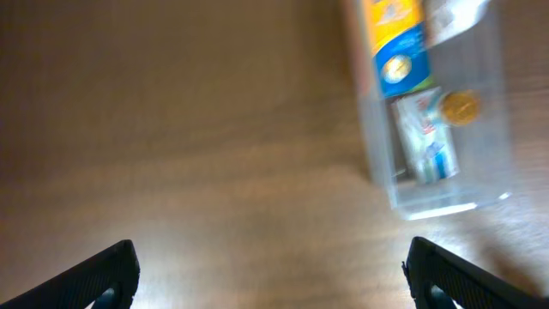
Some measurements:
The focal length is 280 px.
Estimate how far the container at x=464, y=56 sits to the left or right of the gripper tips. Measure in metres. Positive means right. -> 0.267
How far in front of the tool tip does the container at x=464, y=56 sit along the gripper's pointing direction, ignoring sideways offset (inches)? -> 13.4
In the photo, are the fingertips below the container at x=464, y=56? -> yes
